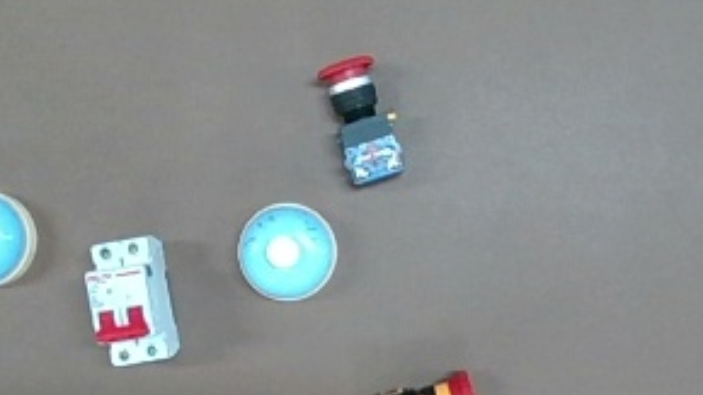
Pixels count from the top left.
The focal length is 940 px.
If the camera were level and pointing due south, would the white circuit breaker be toward the east or west?
east
To fix the centring error on the white circuit breaker, should the camera be rotated right or left?
left
